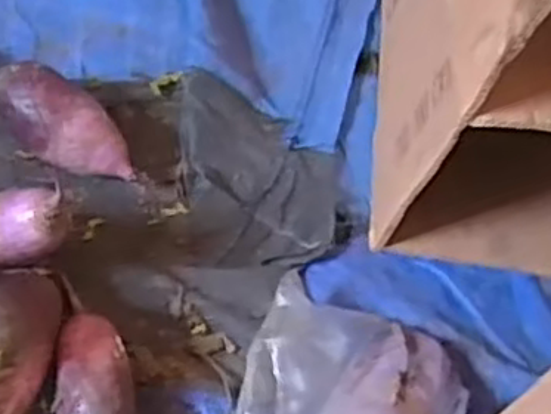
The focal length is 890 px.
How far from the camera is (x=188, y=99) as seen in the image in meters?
0.903

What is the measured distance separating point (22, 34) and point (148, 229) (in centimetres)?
27.9

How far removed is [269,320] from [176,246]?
12.8cm

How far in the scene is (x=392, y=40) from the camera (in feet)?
3.233

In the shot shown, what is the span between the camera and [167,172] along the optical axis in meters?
0.889

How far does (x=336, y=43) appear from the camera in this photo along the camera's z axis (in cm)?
100.1

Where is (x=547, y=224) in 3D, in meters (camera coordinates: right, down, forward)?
(0.264, 0.021, 0.976)

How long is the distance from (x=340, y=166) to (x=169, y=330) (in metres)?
0.252

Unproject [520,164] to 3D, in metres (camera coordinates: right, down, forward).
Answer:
(0.226, -0.037, 0.928)

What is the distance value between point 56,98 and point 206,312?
0.803 feet

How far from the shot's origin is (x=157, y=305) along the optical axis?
0.801 meters

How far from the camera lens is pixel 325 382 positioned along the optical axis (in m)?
0.764

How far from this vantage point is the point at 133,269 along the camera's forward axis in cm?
80.3

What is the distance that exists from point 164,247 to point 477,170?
29.8 centimetres

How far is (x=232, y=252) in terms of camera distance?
0.846 metres

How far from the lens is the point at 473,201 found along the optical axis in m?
0.894

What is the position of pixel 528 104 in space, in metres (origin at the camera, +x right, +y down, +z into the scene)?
(0.154, -0.063, 0.620)
